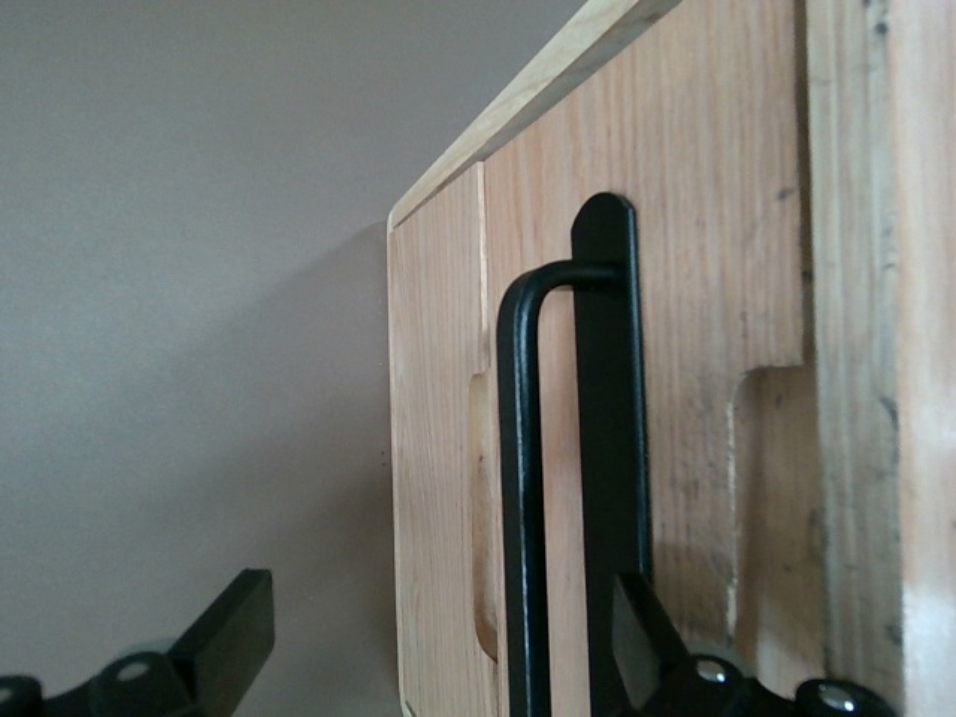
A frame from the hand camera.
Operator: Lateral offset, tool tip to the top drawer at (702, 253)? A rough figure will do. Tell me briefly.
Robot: Around 60 mm right.
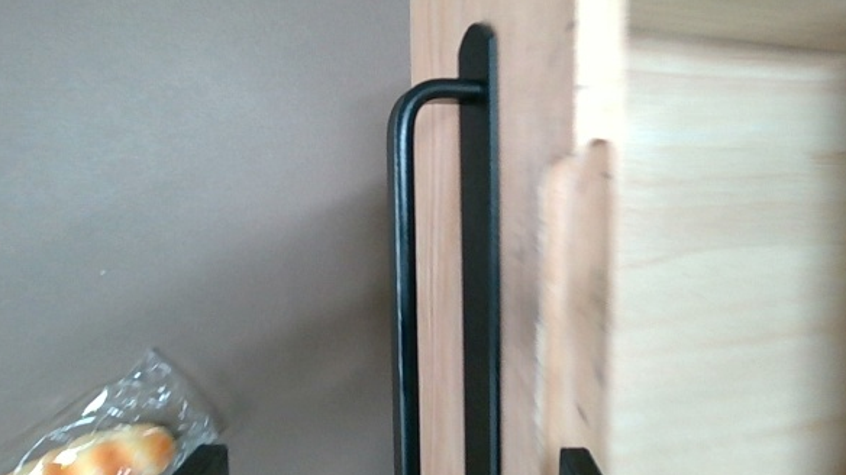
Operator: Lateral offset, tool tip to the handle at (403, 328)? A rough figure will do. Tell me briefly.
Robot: Around 3 mm right.
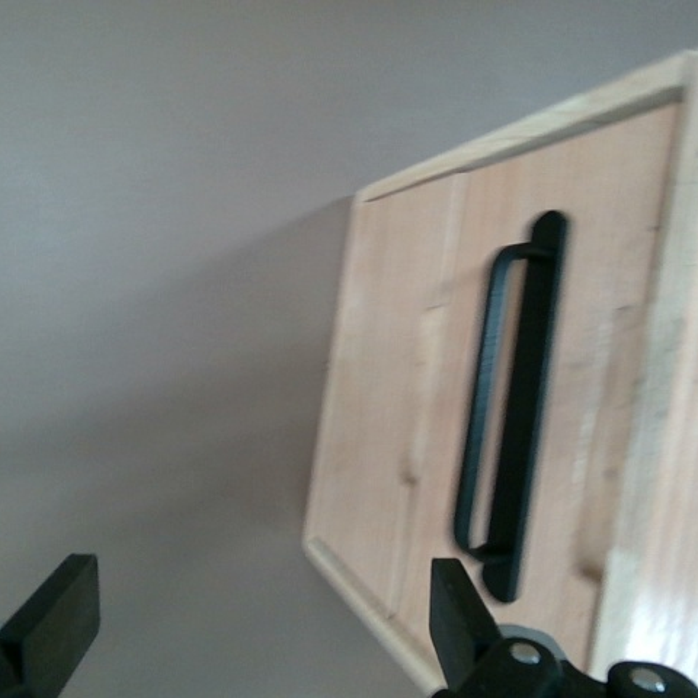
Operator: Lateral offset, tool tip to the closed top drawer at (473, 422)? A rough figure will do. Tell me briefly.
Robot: Around 100 mm right.
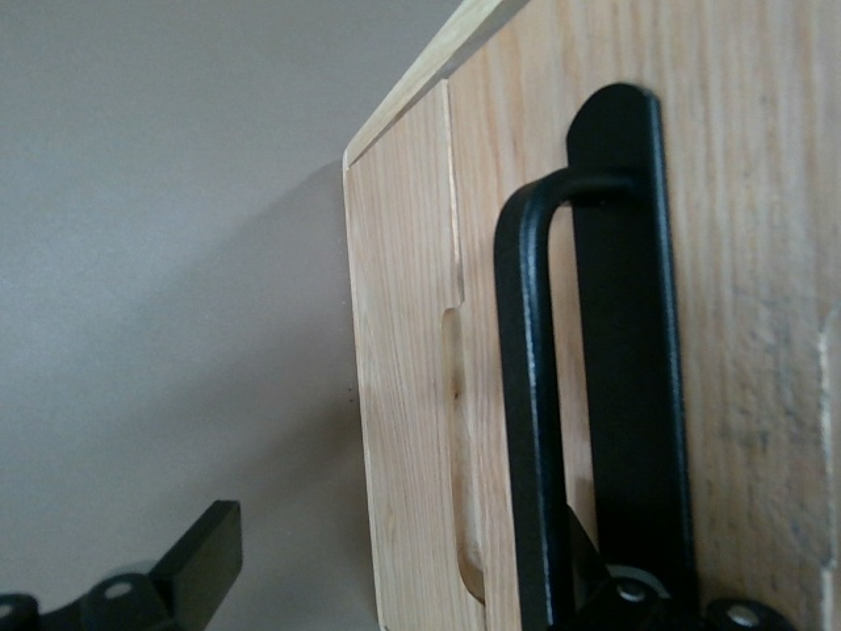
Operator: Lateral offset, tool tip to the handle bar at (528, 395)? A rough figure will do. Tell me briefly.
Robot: Around 32 mm right.
